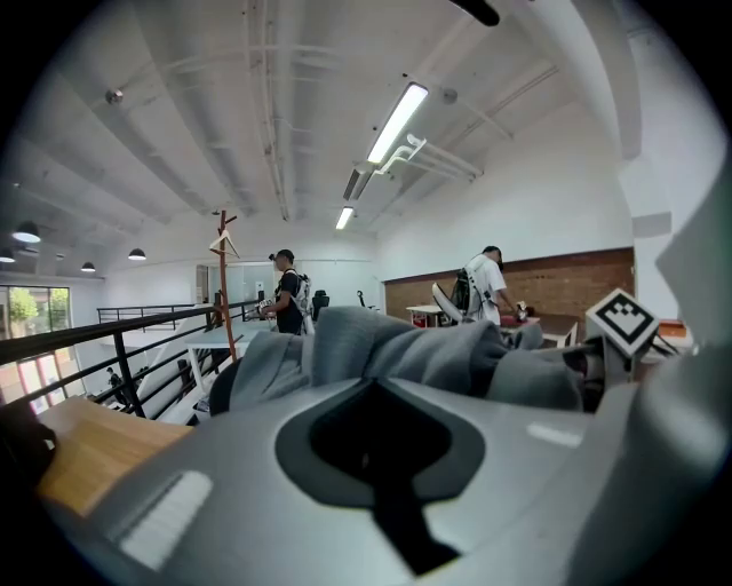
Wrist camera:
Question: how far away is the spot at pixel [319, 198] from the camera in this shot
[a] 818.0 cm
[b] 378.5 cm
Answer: b

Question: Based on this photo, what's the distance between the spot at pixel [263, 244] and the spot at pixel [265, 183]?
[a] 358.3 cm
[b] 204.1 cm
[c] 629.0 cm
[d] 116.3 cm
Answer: b

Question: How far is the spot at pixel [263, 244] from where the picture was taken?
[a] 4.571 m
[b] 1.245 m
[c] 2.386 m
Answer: a

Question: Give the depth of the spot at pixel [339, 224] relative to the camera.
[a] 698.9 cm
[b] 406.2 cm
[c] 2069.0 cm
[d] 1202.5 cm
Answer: b

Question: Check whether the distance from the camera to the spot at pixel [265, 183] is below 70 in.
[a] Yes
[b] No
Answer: b

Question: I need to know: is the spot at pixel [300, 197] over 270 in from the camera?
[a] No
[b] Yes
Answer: a

